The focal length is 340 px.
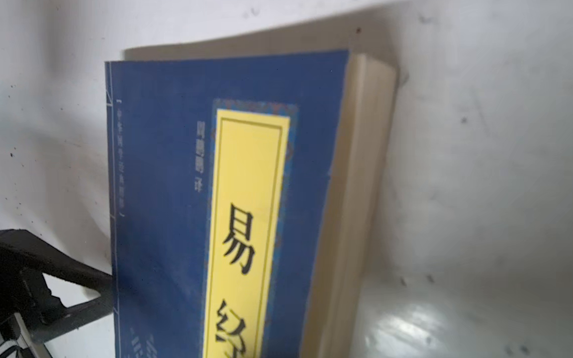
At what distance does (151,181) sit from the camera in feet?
0.42

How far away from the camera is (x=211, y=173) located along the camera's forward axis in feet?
0.33

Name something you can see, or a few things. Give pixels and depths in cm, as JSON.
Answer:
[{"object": "navy book", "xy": [163, 231], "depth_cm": 12.6}]

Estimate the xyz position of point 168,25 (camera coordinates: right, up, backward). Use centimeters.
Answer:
(-4.4, 5.2, -12.7)

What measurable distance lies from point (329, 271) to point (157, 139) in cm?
8.0

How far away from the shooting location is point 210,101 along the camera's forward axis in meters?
0.10

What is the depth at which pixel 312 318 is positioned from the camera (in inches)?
3.10

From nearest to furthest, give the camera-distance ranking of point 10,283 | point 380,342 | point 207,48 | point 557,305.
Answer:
point 557,305, point 380,342, point 207,48, point 10,283

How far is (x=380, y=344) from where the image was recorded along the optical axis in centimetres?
8.4

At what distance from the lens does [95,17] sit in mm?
164

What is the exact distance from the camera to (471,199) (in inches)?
2.73

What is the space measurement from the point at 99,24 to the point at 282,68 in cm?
12.8

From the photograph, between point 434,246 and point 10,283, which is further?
point 10,283

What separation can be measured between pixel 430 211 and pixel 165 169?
0.290 ft

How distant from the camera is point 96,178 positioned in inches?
7.37

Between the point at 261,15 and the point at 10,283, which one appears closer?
the point at 261,15

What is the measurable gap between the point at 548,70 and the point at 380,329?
0.200 ft

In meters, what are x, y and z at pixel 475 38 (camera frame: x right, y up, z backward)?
(0.034, 0.024, -0.067)
